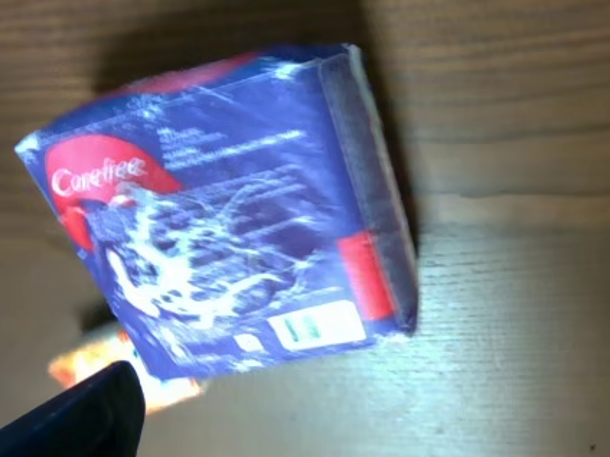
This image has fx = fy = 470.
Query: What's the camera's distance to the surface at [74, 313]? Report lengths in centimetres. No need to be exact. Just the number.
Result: 29
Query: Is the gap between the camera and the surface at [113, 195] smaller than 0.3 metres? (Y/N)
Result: Y.
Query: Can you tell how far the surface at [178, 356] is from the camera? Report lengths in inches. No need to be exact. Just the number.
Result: 8
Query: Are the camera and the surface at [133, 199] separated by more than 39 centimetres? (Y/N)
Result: N.
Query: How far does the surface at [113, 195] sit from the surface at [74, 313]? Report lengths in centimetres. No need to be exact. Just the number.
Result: 15
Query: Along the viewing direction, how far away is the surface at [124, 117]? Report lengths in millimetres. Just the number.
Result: 166
